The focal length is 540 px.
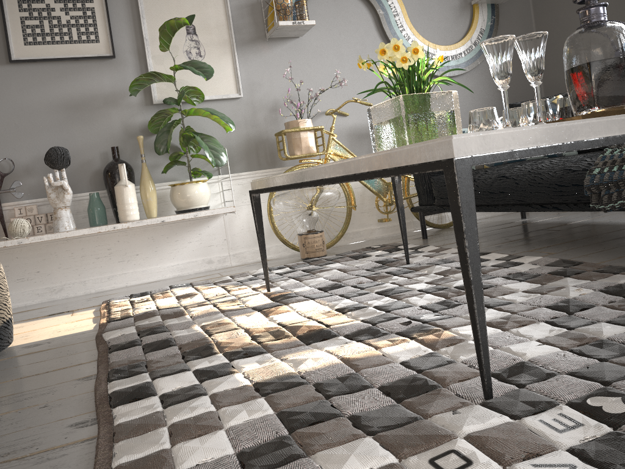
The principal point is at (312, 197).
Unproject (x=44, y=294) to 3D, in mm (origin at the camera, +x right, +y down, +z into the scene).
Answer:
(-1559, 564, 3138)

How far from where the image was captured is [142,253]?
11.0 feet

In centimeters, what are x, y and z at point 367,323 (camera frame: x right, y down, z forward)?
(16, 38, 160)

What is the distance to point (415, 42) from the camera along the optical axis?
5.52ft

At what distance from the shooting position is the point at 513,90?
443 cm

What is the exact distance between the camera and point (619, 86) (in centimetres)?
126

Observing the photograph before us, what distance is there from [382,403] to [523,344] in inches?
16.3

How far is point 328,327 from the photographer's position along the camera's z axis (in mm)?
1639

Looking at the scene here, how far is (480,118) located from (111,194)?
237 cm

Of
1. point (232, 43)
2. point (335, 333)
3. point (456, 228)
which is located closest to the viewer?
point (456, 228)

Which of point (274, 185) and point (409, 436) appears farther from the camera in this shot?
point (274, 185)

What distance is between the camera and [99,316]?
8.03ft

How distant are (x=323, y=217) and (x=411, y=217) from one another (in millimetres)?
1070

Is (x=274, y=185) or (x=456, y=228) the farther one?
(x=274, y=185)

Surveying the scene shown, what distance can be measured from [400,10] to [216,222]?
2.08 meters

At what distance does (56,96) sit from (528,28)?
3665 millimetres

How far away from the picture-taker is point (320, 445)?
896 mm

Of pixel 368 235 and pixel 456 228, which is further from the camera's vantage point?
pixel 368 235

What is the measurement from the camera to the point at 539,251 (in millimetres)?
2502

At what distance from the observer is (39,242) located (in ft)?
10.3

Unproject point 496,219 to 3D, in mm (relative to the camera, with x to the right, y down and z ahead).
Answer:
(1369, 163, 4016)

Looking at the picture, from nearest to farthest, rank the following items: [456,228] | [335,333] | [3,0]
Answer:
[456,228]
[335,333]
[3,0]

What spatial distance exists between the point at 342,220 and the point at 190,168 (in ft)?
3.82
